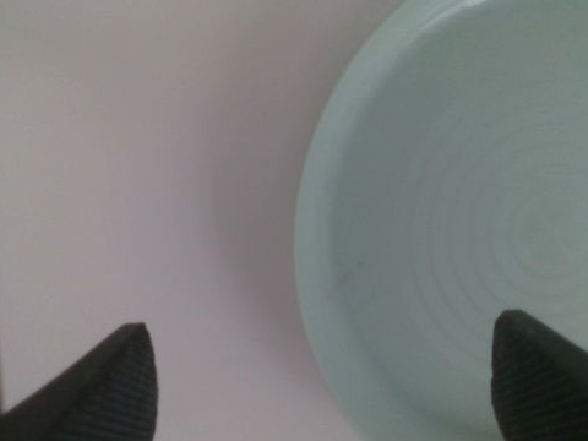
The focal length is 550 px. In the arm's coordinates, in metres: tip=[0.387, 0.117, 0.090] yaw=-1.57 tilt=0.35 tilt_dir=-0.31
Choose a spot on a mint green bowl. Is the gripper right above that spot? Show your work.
Mint green bowl: pixel (500, 185)
Where the gripper would land: (304, 300)
Error right in the image: about 0.069 m
Error up in the image: about 0.035 m
Image right, in the arm's axes = (cos(yaw), sin(yaw)) = (cos(-1.57), sin(-1.57)) = (0.001, -1.000)
Image up, in the arm's axes = (-sin(yaw), cos(yaw)) = (1.000, 0.001)
Move = error right * image right + error up * image up = 0.069 * (0.001, -1.000) + 0.035 * (1.000, 0.001) = (0.035, -0.069) m
Target = tip + move = (0.387, 0.117) + (0.035, -0.069) = (0.422, 0.048) m
Distance to move = sqrt(0.035^2 + (-0.069)^2) = 0.077 m
Lined up (within 0.02 m)? 0.077 >= 0.02, so no
